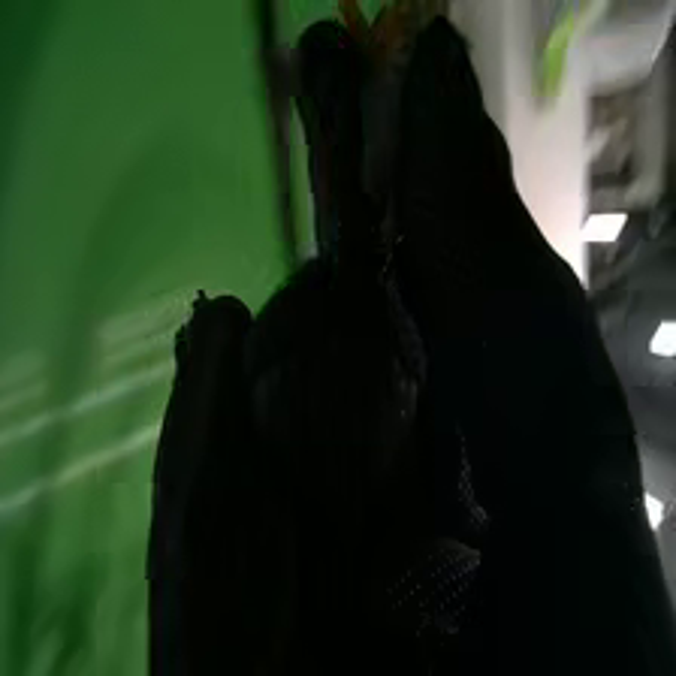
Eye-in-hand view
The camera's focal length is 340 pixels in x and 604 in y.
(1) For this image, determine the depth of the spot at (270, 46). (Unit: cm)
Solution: 33.4
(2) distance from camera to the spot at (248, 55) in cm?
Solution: 32.4
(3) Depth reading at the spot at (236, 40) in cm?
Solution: 31.5
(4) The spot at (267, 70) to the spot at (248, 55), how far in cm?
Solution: 1.9
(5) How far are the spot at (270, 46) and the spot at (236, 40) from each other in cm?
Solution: 3.4
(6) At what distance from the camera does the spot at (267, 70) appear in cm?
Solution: 33.5
